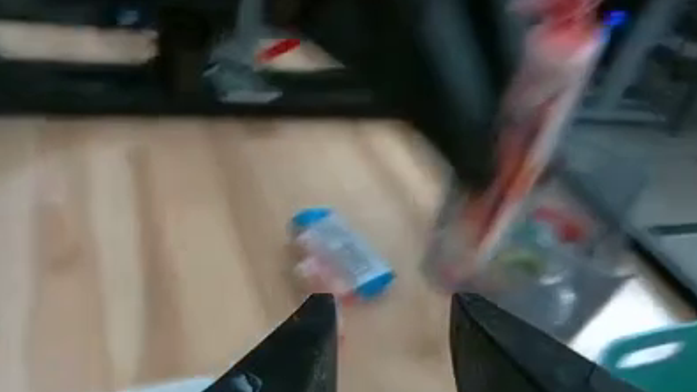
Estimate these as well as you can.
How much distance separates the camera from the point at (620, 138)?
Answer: It's roughly 282.2 centimeters from the lens.
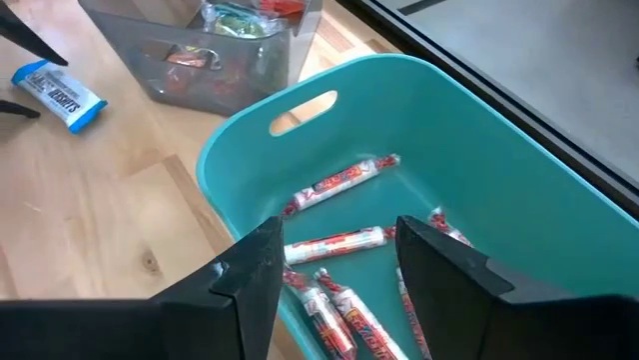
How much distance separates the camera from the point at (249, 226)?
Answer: It's roughly 19.4 centimeters from the lens.
